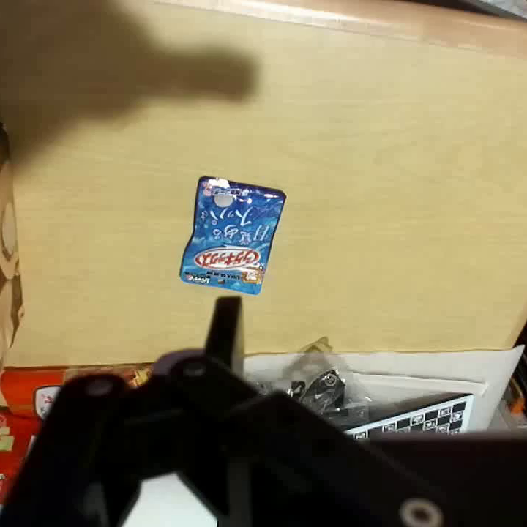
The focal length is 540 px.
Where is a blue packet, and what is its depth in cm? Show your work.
Position in the image: (233, 234)
Edges: (192, 228), (271, 244)
Span in the image = √((271 - 192)² + (244 - 228)²) = 81 px
True span ≈ 8.0 cm
Depth = focal length · true span / span in the image = 540 · 8.0 / 81 = 53.3 cm
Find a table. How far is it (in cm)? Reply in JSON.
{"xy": [419, 197], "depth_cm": 54.3}
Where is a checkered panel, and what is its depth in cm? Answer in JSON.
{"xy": [427, 418], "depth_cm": 72.6}
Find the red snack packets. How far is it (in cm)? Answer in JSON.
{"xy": [1, 447], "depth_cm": 60.0}
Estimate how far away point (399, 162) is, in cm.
51.7
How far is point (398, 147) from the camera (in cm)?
50.7
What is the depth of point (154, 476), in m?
0.12
